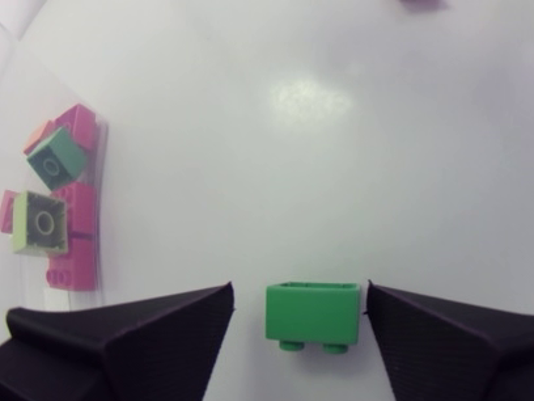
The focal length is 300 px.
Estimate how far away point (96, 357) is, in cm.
3.7
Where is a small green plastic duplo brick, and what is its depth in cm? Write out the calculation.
Pixel: (312, 315)
Edges: (264, 316), (359, 318)
Span in pixels = √((359 - 264)² + (318 - 316)²) = 95 px
True span ≈ 3.2 cm
Depth = focal length × true span / span in pixels = 300 × 3.2 / 95 = 10.1 cm
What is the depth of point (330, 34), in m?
0.149
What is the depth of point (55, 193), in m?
0.122
